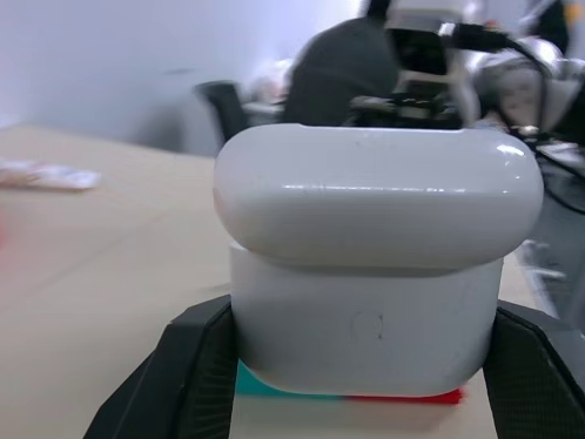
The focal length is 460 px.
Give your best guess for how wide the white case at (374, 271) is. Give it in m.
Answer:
About 0.050 m
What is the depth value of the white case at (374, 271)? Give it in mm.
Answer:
About 81 mm
